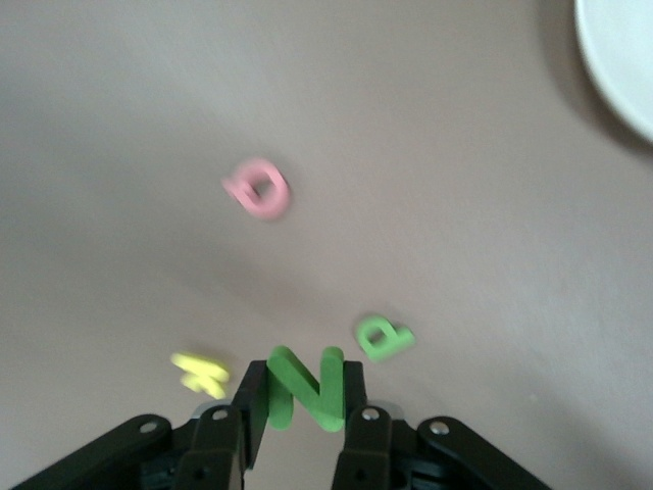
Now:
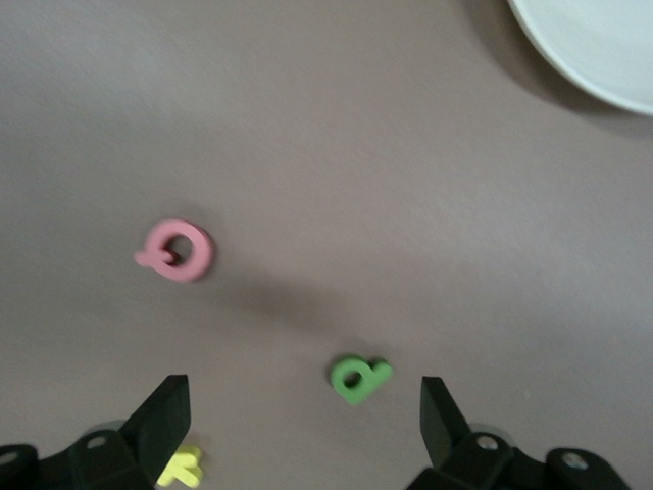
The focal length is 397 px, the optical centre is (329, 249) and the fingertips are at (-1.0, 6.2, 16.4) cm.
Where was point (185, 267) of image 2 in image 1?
[261, 205]
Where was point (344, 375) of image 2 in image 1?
[369, 330]
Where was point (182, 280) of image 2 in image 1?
[257, 216]
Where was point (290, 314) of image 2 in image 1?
[336, 268]
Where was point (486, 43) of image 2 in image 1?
[553, 73]
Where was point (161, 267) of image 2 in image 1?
[243, 199]
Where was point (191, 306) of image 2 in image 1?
[257, 241]
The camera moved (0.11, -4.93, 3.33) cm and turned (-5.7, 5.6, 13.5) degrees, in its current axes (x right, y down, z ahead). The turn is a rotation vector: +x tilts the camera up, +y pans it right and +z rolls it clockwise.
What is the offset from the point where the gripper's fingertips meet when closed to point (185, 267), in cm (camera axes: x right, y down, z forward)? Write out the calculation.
In image 1: (261, 205)
Lens distortion: small
Corrected for the turn = (261, 205) rotated by (5.7, -5.6, -13.5) degrees = (206, 186)
Disparity in y = 186 - 267 = -81 px
Pixels from centre = 186 - 249 = -63 px
Depth = (focal length · move down - pixels from centre · move ahead) / disparity = (397 · (-4.93) - (-63) · 3.33) / (-81) = (-1957.21 - (-209.79)) / (-81) = -1747.42 / (-81) = 21.6 cm
Right of the camera = (x - centre x) · depth / focal length = (185 - 329) · 21.6 / 397 = -7.8 cm
Down from the camera = (y - centre y) · depth / focal length = (267 - 249) · 21.6 / 397 = 1.0 cm
Offset = (right, down, depth) - fingertips = (-7.8, 1.0, 21.6) - (-1.0, 6.2, 16.4) = (-6.8, -5.2, 5.2) cm
Would the fingertips close on that exact spot? no
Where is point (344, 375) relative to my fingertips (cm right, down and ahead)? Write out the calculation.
In image 1: (369, 330)
Lens distortion: small
Corrected for the turn = (369, 330) rotated by (5.7, -5.6, -13.5) degrees = (343, 283)
Disparity in y = 283 - 375 = -92 px
Pixels from centre = 283 - 249 = 34 px
Depth = (focal length · move down - pixels from centre · move ahead) / disparity = (397 · (-4.93) - 34 · 3.33) / (-92) = (-1957.21 - 113.22) / (-92) = -2070.43 / (-92) = 22.5 cm
Right of the camera = (x - centre x) · depth / focal length = (344 - 329) · 22.5 / 397 = 0.9 cm
Down from the camera = (y - centre y) · depth / focal length = (375 - 249) · 22.5 / 397 = 7.1 cm
Offset = (right, down, depth) - fingertips = (0.9, 7.1, 22.5) - (-1.0, 6.2, 16.4) = (1.9, 0.9, 6.1) cm
Would the fingertips close on that exact spot? no
